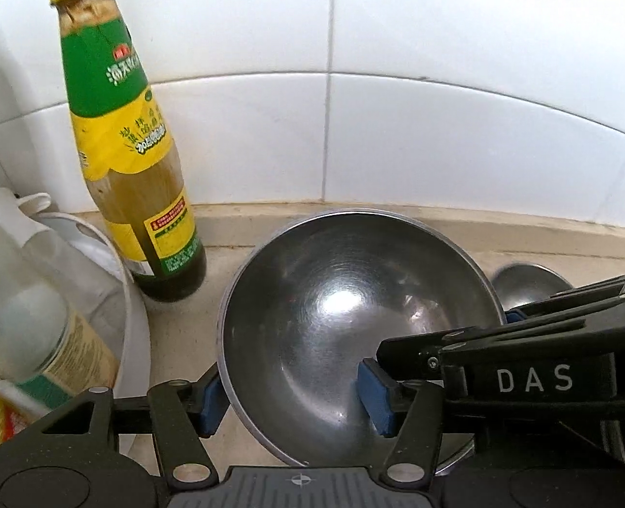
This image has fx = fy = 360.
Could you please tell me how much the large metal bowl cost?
I'm sorry, but I can't tell the bowl's price from a photo.
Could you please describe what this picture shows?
A black gripper with blue pads is at a large, shiny metal bowl on a counter, with a labelled bottle, a white container and a smaller metal bowl nearby against a white tiled wall.
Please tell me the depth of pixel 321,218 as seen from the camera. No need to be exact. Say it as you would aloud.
Sixteen centimetres.
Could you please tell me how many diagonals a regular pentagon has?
A regular pentagon has five diagonals.
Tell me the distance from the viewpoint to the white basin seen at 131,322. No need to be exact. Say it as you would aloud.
Twenty-two centimetres.
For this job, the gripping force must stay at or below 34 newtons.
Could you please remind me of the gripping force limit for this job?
34 newtons, please.
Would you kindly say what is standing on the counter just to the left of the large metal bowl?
A tall bottle with green and yellow labels
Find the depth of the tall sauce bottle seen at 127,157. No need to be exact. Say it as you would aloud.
Nineteen centimetres.
